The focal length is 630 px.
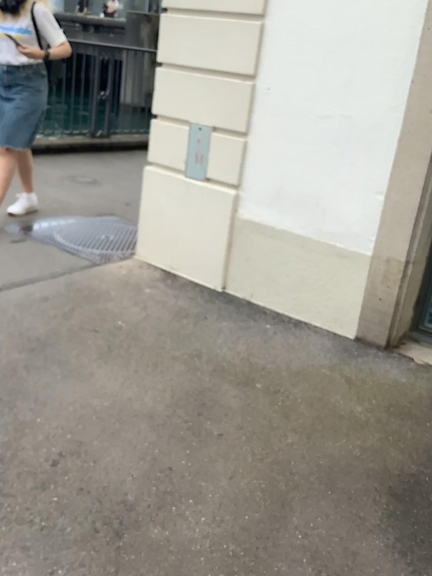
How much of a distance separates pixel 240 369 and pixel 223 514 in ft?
2.78

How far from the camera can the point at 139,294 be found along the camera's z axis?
10.6 feet

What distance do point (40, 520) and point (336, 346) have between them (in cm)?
163

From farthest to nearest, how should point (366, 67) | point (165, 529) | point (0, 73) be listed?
point (0, 73), point (366, 67), point (165, 529)

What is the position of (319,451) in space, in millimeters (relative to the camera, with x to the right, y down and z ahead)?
(353, 555, 2187)

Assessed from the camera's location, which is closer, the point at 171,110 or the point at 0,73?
the point at 171,110

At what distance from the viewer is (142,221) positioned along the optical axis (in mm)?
3656

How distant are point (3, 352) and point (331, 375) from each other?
4.46 feet

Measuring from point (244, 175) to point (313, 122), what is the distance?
47 centimetres

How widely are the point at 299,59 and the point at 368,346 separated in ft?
4.53

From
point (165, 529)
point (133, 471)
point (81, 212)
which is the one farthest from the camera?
point (81, 212)

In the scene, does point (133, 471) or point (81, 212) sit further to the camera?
point (81, 212)

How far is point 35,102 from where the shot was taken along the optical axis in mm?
3819

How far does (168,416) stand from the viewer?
2273 millimetres

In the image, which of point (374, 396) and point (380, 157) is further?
point (380, 157)

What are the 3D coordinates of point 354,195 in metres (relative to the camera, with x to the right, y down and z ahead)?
(0.63, -0.42, 2.88)

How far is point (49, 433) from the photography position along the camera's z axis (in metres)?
2.11

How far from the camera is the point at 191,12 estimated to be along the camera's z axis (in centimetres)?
318

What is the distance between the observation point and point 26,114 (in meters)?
3.80

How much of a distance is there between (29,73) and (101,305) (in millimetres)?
1709

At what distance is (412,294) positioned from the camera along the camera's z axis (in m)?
2.93

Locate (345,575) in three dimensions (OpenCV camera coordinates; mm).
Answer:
(342, 760, 1713)

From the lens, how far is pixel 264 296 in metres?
3.29
